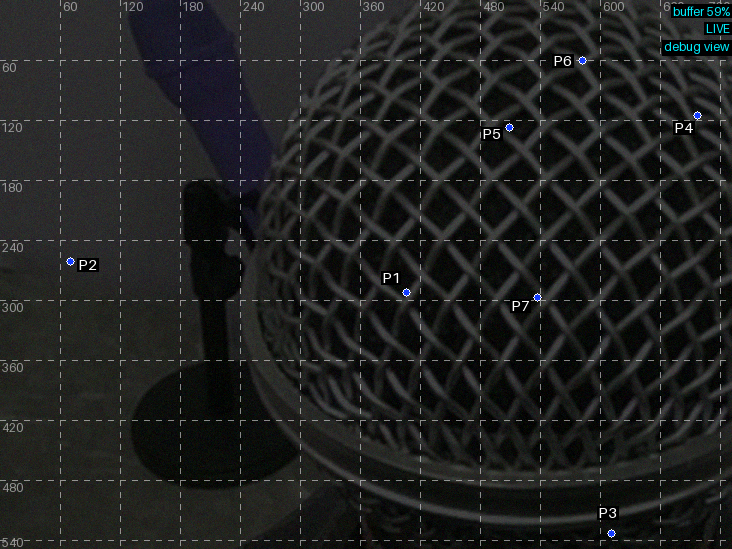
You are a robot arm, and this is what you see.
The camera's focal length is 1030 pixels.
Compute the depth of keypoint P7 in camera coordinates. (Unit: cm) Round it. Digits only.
8

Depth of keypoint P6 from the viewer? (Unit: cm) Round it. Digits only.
8

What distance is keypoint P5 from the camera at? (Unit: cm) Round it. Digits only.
8

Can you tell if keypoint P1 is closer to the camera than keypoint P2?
Yes.

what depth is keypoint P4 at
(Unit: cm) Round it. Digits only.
8

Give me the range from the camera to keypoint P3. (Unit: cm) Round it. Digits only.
8

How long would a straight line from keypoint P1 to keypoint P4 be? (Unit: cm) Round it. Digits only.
3

